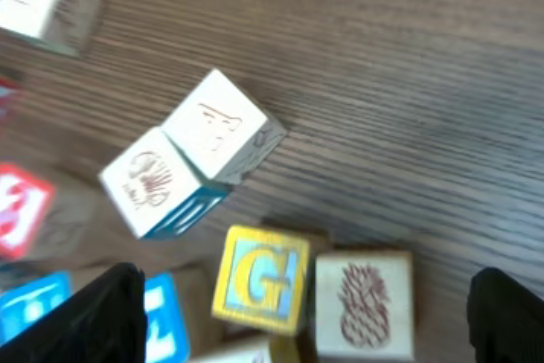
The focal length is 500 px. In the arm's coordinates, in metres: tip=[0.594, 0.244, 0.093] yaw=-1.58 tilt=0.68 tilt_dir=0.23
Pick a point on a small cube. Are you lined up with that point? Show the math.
Small cube: pixel (364, 305)
Where the gripper would land if lowered straight down: (357, 266)
Gap right in the picture ≈ 0.002 m
Gap up in the picture ≈ -0.011 m
Picture right, in the arm's axes = (cos(yaw), sin(yaw)) = (cos(-1.58), sin(-1.58)) = (-0.009, -1.000)
Picture up, in the arm's axes = (-sin(yaw), cos(yaw)) = (1.000, -0.009)
Move = gap right × picture right + gap up × picture up = 0.002 × (-0.009, -1.000) + (-0.011) × (1.000, -0.009) = (-0.011, -0.002) m
Target = tip + move = (0.594, 0.244) + (-0.011, -0.002) = (0.583, 0.242) m
Distance to move = √((-0.011)² + (-0.002)²) = 0.011 m
Lined up (within 0.02 m)? 0.011 < 0.02, so yes
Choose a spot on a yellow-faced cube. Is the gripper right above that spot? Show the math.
Yellow-faced cube: pixel (259, 293)
Where the gripper would land if lowered straight down: (357, 266)
Gap right in the picture ≈ -0.032 m
Gap up in the picture ≈ -0.009 m
Picture right, in the arm's axes = (cos(yaw), sin(yaw)) = (cos(-1.58), sin(-1.58)) = (-0.009, -1.000)
Picture up, in the arm's axes = (-sin(yaw), cos(yaw)) = (1.000, -0.009)
Move = gap right × picture right + gap up × picture up = -0.032 × (-0.009, -1.000) + (-0.009) × (1.000, -0.009) = (-0.009, 0.032) m
Target = tip + move = (0.594, 0.244) + (-0.009, 0.032) = (0.585, 0.276) m
Distance to move = √((-0.009)² + 0.032²) = 0.033 m
Lined up (within 0.02 m)? 0.033 ≥ 0.02, so no
